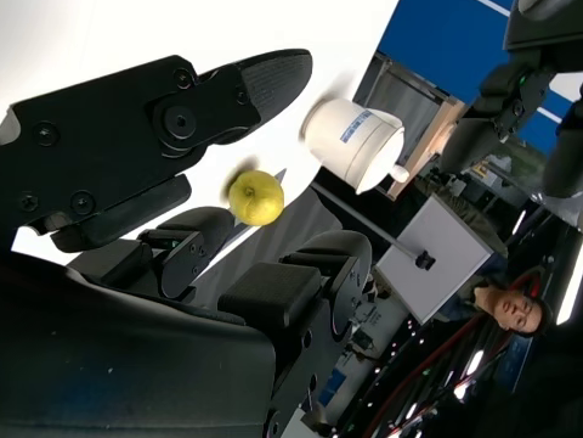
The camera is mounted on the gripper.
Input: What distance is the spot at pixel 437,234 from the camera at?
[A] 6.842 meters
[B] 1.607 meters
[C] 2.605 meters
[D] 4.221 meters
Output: B
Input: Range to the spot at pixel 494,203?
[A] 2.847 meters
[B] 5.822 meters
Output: B
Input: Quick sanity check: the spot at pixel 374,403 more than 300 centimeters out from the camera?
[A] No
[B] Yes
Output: B
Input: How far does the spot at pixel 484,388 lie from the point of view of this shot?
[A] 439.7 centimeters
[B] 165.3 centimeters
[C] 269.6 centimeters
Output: A
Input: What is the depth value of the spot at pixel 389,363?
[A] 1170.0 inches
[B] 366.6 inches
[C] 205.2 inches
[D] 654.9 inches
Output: C
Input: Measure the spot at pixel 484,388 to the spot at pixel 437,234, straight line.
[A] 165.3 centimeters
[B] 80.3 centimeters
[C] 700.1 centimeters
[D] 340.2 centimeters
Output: D
